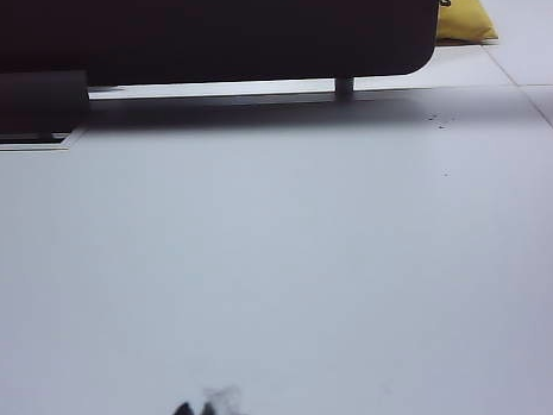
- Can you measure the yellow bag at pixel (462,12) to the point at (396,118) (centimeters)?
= 36.5
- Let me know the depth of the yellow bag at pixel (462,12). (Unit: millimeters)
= 863
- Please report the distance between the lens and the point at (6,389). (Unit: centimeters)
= 29.6
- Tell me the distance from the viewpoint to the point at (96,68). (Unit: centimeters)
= 65.0
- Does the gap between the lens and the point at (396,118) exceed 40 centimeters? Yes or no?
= yes
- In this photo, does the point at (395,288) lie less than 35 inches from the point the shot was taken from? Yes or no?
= yes
